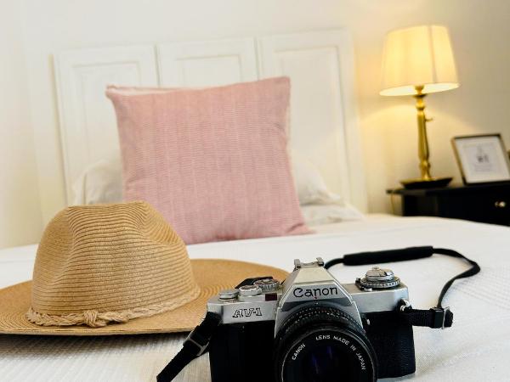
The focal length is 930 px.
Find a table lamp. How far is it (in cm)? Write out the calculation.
Location: (417, 80)
Opposite edges: (416, 27), (424, 187)
Size in pixels = √((424 - 416)² + (187 - 27)²) = 160 px
True size ≈ 41.2 cm
Depth = focal length · true size / size in pixels = 930 · 41.2 / 160 = 239.5 cm
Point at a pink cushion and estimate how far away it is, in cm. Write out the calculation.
Location: (212, 159)
Opposite edges: (106, 92), (308, 230)
Size in pixels = √((308 - 106)² + (230 - 92)²) = 245 px
True size ≈ 50.7 cm
Depth = focal length · true size / size in pixels = 930 · 50.7 / 245 = 192.5 cm
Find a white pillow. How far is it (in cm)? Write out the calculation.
Location: (304, 180)
Opposite edges: (75, 182), (360, 213)
Size in pixels = √((360 - 75)² + (213 - 182)²) = 287 px
True size ≈ 67.9 cm
Depth = focal length · true size / size in pixels = 930 · 67.9 / 287 = 220.0 cm
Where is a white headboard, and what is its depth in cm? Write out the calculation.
Location: (221, 68)
Opposite edges: (58, 88), (354, 101)
Size in pixels = √((354 - 58)² + (101 - 88)²) = 296 px
True size ≈ 80.9 cm
Depth = focal length · true size / size in pixels = 930 · 80.9 / 296 = 254.2 cm
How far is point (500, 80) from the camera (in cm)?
264.4
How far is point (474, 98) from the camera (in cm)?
263.9
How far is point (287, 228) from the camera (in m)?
1.915
